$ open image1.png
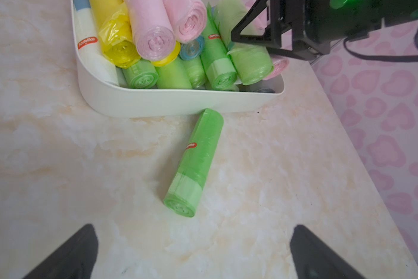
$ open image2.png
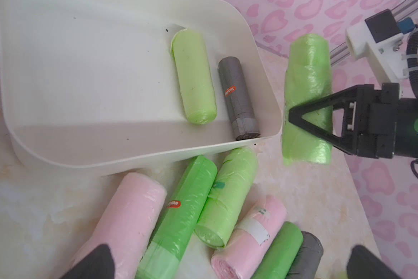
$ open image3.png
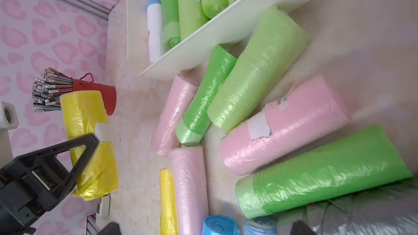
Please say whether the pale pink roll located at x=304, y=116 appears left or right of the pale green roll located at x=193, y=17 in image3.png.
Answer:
Right
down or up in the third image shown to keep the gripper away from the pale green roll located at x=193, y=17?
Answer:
Down
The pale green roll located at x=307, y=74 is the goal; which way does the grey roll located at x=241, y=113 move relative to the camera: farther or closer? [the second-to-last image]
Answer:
Closer
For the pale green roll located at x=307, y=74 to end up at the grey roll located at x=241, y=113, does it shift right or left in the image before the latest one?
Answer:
Left
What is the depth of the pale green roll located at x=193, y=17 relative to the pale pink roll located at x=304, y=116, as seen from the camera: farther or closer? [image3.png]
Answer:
Farther
